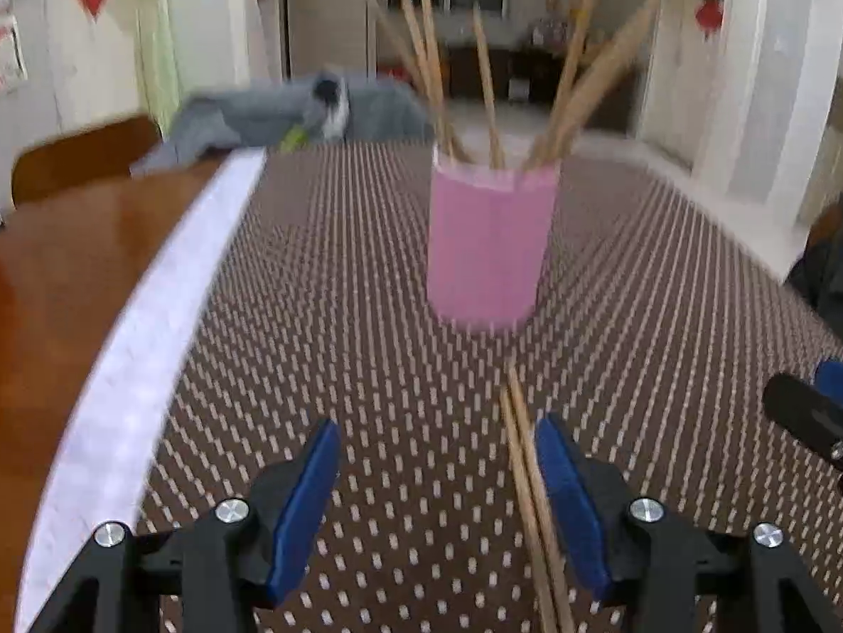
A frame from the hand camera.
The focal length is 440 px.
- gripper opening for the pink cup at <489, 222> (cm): 7
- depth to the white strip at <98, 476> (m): 0.18
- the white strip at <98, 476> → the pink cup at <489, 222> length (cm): 27
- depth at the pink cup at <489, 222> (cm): 24
